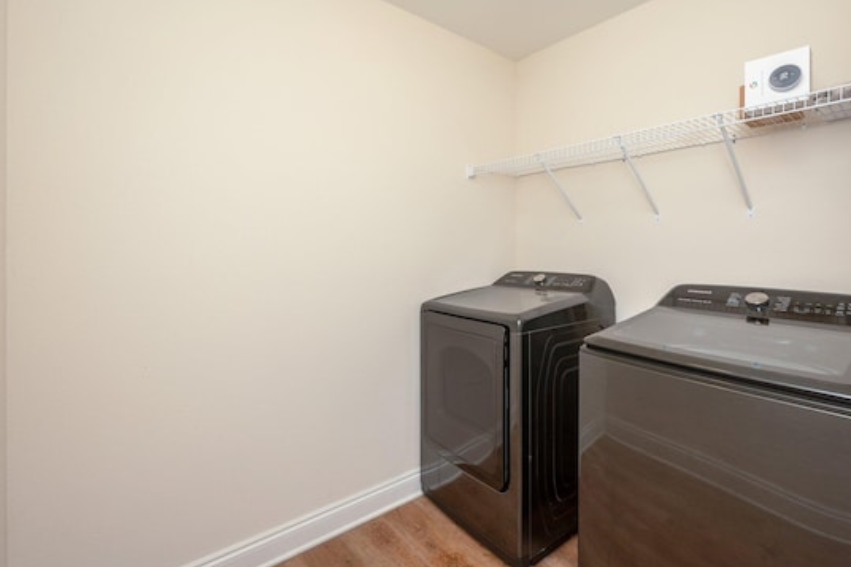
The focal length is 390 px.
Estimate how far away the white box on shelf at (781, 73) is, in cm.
138.8
